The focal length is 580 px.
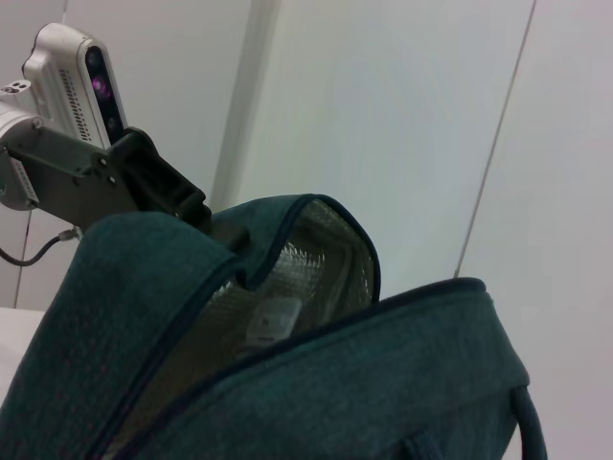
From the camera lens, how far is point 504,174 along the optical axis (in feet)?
1.68

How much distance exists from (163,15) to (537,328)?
939mm

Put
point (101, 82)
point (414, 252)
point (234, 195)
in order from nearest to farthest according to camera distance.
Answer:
point (101, 82), point (414, 252), point (234, 195)

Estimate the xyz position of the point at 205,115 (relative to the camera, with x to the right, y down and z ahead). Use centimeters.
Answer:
(-21.8, -23.7, 117.8)

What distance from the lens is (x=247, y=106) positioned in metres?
1.11

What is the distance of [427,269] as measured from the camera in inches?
22.99

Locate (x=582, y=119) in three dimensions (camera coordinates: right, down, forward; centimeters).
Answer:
(20.7, -8.7, 44.9)

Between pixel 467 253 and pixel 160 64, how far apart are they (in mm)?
822

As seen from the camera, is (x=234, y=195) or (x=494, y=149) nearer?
(x=494, y=149)

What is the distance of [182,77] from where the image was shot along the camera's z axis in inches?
45.35

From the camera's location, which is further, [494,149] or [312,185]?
[312,185]

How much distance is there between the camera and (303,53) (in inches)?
35.62

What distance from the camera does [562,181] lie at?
0.46m

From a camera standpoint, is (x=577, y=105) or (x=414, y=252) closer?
(x=577, y=105)

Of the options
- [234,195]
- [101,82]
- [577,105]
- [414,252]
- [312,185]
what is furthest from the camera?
[234,195]

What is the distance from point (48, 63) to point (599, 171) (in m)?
0.38

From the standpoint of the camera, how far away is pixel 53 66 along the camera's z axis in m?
0.35

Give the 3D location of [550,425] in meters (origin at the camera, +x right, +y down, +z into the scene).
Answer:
(0.179, 0.146, 0.442)

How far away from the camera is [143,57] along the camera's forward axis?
113.1 centimetres

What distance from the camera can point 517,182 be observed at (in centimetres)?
49.7

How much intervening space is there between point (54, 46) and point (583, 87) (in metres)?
0.38

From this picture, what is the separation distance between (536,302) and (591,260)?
57 millimetres

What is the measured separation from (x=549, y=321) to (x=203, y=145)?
881mm
